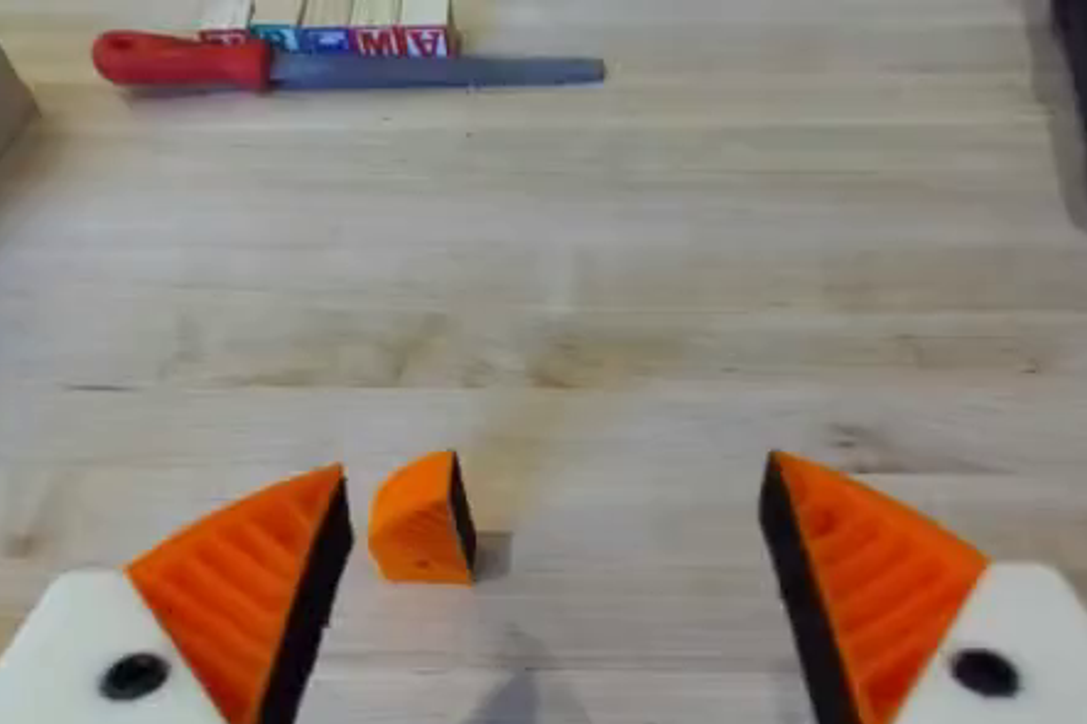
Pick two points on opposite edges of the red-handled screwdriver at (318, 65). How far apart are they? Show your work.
Physical span ≈ 30.7 cm
Endpoints: (94, 57), (604, 76)
Span in pixels = √((604 − 94)² + (76 − 57)²) = 510 px
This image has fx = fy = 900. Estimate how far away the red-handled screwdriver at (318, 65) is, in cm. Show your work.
Distance = focal length × physical span ÷ span in pixels = 900 × 30.7 ÷ 510 = 54.2 cm
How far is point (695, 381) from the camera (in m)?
0.438
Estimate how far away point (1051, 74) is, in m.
0.539
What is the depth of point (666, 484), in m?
0.411
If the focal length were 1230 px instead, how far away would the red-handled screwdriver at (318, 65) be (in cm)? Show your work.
Distance = focal length × physical span ÷ span in pixels = 1230 × 30.7 ÷ 510 = 74.0 cm
